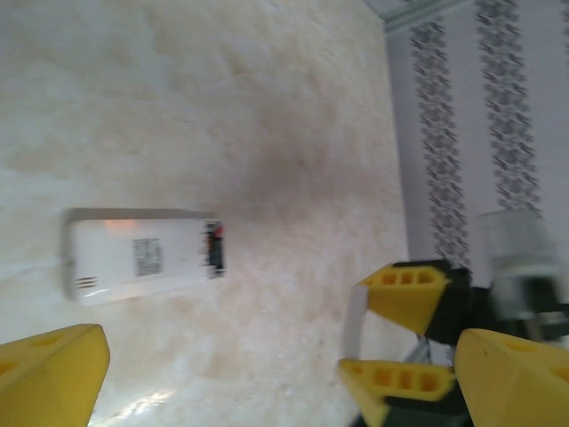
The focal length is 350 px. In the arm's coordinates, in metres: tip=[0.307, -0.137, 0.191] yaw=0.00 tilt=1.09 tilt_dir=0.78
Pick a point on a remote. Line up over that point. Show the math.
Remote: pixel (140, 256)
Going straight down, the gripper lands at: (29, 314)
Error right in the picture ≈ 0.056 m
Error up in the picture ≈ 0.036 m
Picture right, in the arm's axes = (cos(yaw), sin(yaw)) = (cos(0.00), sin(0.00)) = (1.000, 0.000)
Picture up, in the arm's axes = (-sin(yaw), cos(yaw)) = (0.000, 1.000)
Move = error right * picture right + error up * picture up = 0.056 * (1.000, 0.000) + 0.036 * (0.000, 1.000) = (0.056, 0.036) m
New position = tip + move = (0.307, -0.137) + (0.056, 0.036) = (0.363, -0.101) m
Length of the move = sqrt(0.056^2 + 0.036^2) = 0.067 m
Lined up before the move (within 0.02 m)? 0.067 >= 0.02, so no
